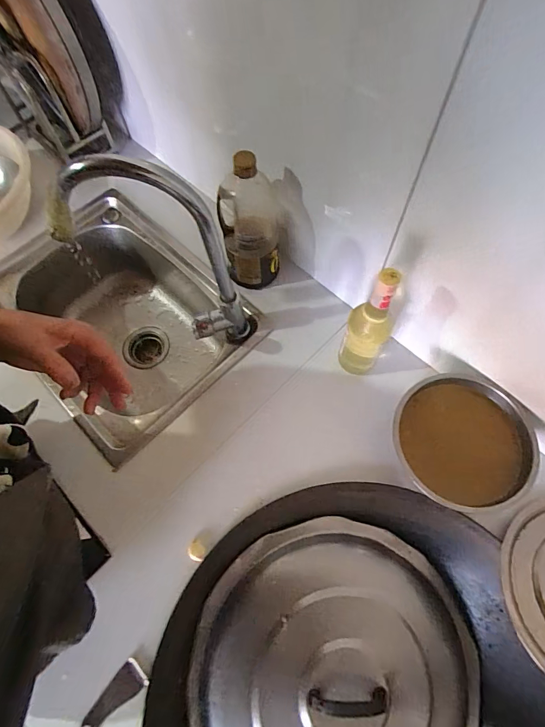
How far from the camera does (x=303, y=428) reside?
668 mm

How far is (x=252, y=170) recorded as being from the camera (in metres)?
0.568

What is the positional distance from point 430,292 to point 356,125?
477 mm

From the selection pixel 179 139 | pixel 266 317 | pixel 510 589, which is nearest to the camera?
pixel 510 589

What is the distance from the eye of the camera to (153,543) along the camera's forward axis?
590 mm

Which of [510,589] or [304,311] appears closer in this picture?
[510,589]

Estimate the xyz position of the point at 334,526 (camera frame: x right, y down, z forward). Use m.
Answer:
(0.102, 0.266, 0.639)

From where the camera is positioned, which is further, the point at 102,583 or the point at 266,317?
the point at 266,317

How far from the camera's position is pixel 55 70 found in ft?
2.460

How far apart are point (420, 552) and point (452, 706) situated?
8.09 inches

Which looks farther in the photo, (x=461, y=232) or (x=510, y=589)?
(x=510, y=589)

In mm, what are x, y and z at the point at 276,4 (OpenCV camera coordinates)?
(6, -568, 619)

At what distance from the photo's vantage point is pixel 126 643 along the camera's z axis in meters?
0.551

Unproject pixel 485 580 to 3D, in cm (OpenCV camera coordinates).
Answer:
(33.1, 33.6, 60.9)

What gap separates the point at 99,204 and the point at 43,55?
27.2cm

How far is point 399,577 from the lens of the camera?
24.01 inches

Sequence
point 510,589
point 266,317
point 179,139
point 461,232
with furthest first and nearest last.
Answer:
point 179,139
point 266,317
point 510,589
point 461,232

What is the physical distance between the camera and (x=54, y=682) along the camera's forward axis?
0.538 meters

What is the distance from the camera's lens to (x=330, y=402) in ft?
2.244

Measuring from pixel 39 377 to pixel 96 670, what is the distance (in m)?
0.459

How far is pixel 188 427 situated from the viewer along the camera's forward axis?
0.677 m

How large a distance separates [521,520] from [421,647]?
0.238 metres

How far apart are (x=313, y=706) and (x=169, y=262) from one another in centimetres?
79.9
